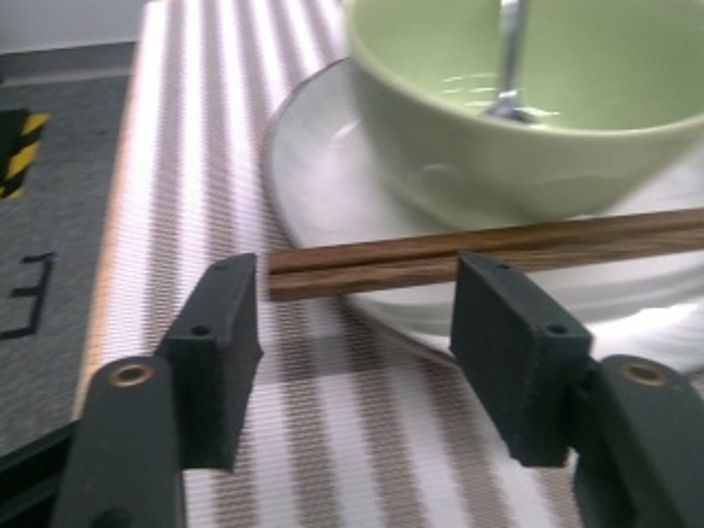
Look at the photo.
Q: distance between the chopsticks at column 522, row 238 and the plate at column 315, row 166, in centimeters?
9.1cm.
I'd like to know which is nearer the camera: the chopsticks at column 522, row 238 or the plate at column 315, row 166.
The chopsticks.
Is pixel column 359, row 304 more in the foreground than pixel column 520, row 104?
Yep.
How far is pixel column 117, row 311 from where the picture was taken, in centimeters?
16.6cm.
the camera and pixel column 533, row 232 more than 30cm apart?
Nope.
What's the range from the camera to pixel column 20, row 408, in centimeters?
74.3cm.
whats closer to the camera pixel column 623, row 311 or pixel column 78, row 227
Pixel column 623, row 311.
